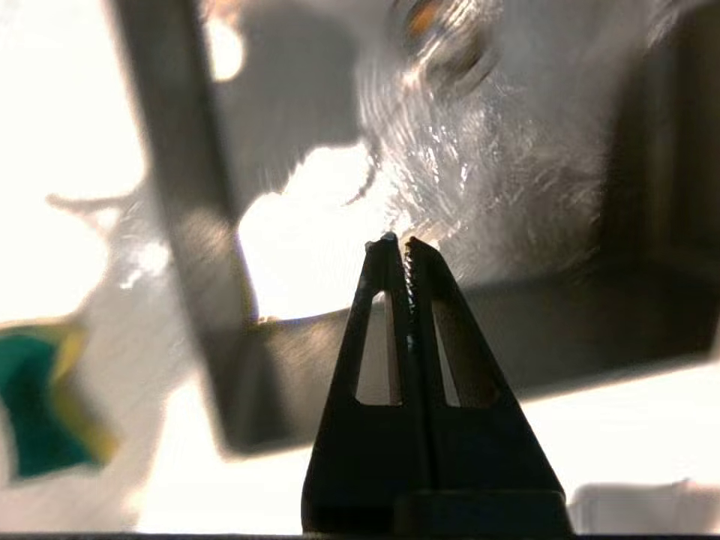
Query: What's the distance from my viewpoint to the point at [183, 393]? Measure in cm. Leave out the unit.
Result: 31.3
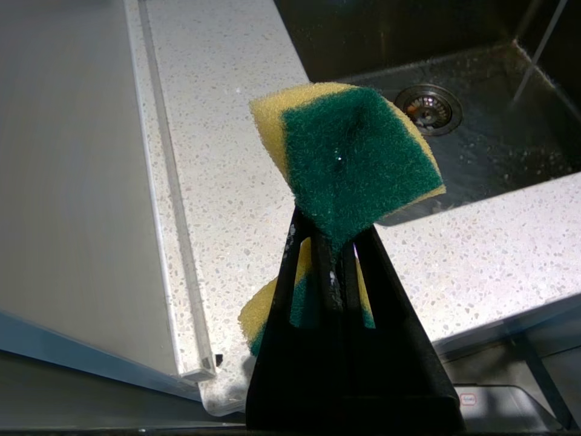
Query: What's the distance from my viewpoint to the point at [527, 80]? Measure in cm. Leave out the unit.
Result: 71.4
